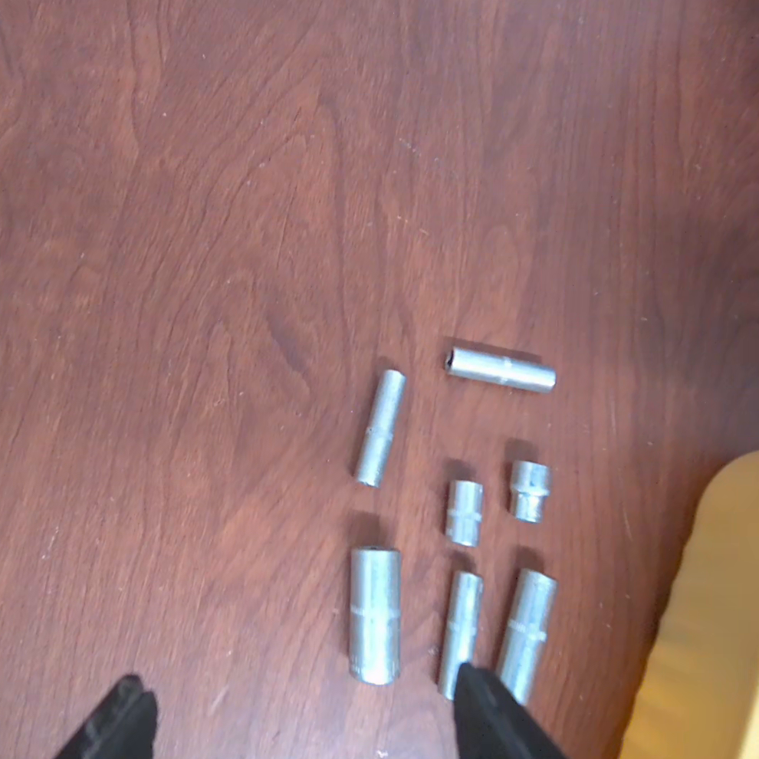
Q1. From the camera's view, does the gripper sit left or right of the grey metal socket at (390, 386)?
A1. left

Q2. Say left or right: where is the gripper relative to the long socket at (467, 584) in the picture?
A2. left

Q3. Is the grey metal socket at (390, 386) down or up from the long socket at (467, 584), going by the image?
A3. up

